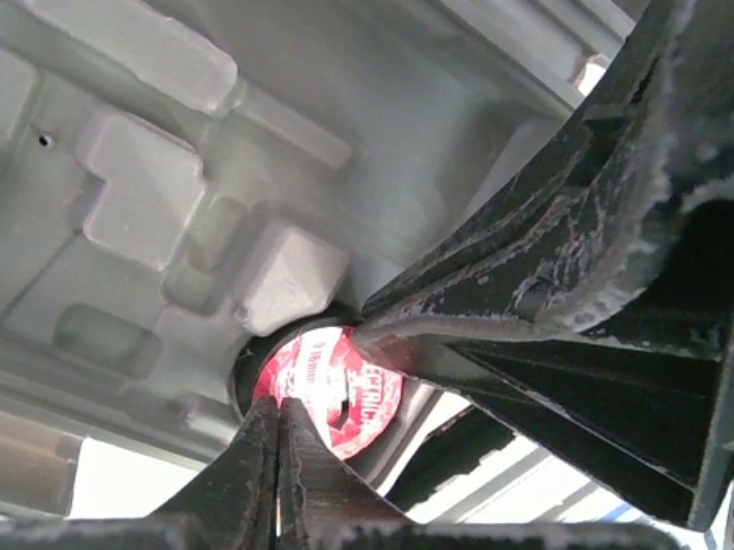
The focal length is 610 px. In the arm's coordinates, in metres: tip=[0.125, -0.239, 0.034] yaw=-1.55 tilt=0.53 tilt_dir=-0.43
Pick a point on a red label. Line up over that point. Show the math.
Red label: pixel (351, 396)
Going straight down, the gripper lands at: (263, 380)
Error right in the image ≈ 0.021 m
Error up in the image ≈ -0.002 m
Image right, in the arm's axes = (cos(yaw), sin(yaw)) = (cos(-1.55), sin(-1.55)) = (0.021, -1.000)
Image up, in the arm's axes = (-sin(yaw), cos(yaw)) = (1.000, 0.021)
Move = error right × image right + error up × image up = 0.021 × (0.021, -1.000) + (-0.002) × (1.000, 0.021) = (-0.002, -0.021) m
New position = tip + move = (0.125, -0.239) + (-0.002, -0.021) = (0.123, -0.260) m
Distance to move = √((-0.002)² + (-0.021)²) = 0.021 m
Lined up before moving (within 0.02 m)? 0.021 ≥ 0.02, so no
